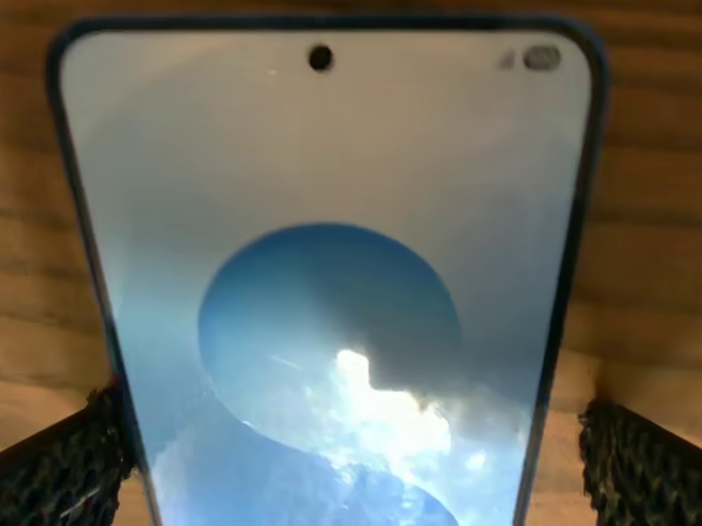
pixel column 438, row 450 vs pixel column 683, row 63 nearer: Pixel column 683, row 63
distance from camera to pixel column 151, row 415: 9cm
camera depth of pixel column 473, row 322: 8cm
